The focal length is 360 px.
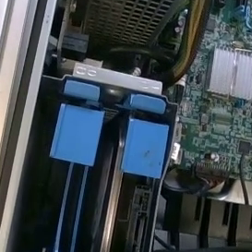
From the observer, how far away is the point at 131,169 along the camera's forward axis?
17.0cm

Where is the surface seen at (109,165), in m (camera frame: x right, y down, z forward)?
(-0.008, 0.020, 0.184)

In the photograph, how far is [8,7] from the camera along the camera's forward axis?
0.33 meters

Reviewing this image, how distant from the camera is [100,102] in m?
0.18

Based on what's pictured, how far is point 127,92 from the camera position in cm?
17.7

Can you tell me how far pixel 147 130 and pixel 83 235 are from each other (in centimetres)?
7.0

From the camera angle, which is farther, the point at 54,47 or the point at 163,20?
the point at 163,20

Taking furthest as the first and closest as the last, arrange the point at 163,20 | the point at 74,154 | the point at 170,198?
the point at 170,198, the point at 163,20, the point at 74,154

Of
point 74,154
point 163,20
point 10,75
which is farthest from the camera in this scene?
point 10,75

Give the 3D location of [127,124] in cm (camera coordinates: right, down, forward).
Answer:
(0.1, 0.0, 17.4)

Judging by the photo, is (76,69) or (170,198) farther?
(170,198)

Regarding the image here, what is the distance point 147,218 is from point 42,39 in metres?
0.10

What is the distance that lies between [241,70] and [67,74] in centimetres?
19.4

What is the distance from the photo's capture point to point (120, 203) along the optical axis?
17.5 centimetres

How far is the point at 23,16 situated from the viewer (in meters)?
0.33

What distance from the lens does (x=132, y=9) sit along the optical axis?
21.6 cm

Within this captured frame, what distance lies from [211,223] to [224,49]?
164 millimetres

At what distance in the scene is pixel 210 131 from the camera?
322mm

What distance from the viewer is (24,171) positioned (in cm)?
15.7

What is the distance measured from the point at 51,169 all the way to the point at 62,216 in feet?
0.08

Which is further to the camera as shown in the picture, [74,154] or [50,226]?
[50,226]

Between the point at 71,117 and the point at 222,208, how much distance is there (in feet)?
0.42

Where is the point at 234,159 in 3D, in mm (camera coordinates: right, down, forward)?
(96, 30, 323)
